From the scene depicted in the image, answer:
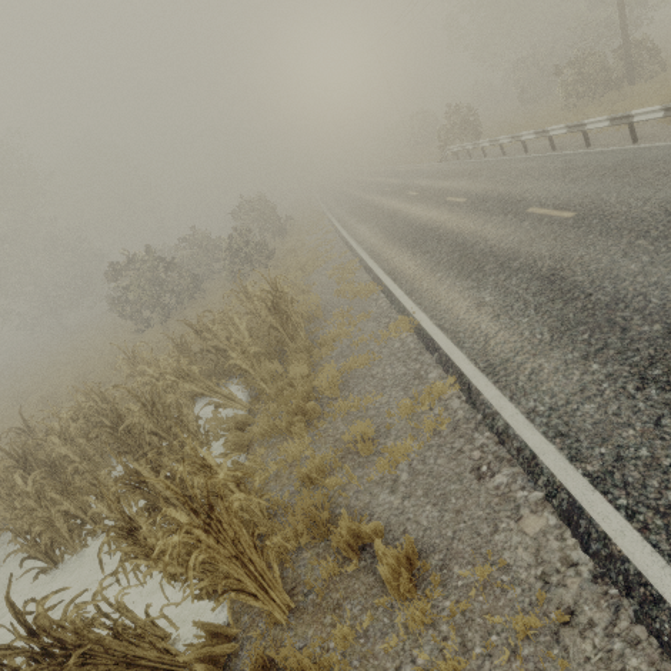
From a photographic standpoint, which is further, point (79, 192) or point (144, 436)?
point (79, 192)

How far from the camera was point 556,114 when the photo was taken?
20.4 m

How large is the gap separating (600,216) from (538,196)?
3.13 meters

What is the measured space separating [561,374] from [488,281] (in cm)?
329

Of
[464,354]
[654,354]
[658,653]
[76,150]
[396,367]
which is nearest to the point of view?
[658,653]

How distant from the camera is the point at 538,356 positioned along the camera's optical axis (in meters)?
5.38

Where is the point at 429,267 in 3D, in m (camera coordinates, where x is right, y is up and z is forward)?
(2.16, 1.56, 10.21)

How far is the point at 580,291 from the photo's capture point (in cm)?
606

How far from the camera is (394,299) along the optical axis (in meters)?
9.81

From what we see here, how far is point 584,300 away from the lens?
583 cm

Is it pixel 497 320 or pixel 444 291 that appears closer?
pixel 497 320

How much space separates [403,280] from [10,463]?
8.39 metres

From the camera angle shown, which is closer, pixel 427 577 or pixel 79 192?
pixel 427 577

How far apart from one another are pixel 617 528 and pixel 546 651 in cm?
96

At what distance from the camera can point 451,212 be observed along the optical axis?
1357cm

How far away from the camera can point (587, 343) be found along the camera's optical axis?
16.7 feet

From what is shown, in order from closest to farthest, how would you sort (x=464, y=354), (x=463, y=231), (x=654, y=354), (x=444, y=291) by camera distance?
(x=654, y=354) < (x=464, y=354) < (x=444, y=291) < (x=463, y=231)

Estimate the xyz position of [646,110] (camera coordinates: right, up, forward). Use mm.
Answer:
(7643, 5527, 10433)

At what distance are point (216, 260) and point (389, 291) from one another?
19959 mm

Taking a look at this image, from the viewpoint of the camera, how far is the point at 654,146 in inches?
401

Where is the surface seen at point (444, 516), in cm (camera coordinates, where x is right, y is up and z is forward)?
(104, -169, 436)

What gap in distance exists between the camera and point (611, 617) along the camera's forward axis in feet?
9.71
